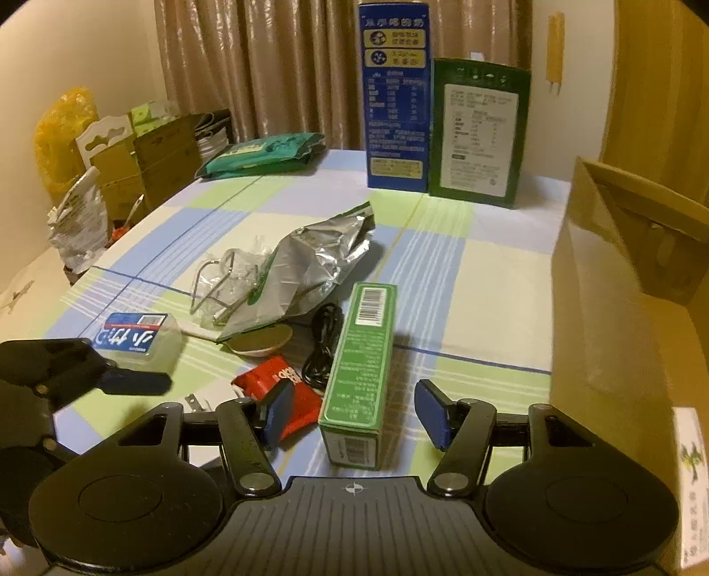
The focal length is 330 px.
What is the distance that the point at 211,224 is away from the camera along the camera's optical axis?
0.42 metres

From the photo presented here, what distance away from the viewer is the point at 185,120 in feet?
3.46

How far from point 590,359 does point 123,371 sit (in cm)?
27.3

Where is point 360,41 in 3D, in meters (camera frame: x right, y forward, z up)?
(0.010, 0.320, 0.332)

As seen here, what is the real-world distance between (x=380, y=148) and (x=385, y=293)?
0.944 feet

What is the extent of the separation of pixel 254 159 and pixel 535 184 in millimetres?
484

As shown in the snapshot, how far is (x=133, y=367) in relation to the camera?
0.751 feet

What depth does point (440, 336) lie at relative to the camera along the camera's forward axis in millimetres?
260

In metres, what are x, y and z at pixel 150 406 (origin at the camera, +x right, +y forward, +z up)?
(-0.160, 0.219, -0.079)

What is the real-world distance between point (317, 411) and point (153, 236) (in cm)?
37.9

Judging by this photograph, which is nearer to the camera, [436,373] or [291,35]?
[436,373]

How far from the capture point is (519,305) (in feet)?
0.91

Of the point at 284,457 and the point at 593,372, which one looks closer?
the point at 593,372

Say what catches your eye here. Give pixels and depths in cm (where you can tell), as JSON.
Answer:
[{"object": "silver foil bag", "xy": [306, 270], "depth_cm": 26.2}, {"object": "black cable", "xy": [323, 349]}, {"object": "open cardboard box", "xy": [629, 310], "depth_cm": 10.4}, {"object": "tall blue box", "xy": [394, 97], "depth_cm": 36.5}, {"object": "white carton", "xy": [689, 478]}, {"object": "blue-labelled case", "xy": [137, 339], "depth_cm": 23.1}]

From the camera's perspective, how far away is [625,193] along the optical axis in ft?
0.74

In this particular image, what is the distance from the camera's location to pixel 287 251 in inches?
10.77

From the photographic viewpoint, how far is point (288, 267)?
25.8 cm

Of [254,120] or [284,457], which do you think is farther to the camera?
[254,120]
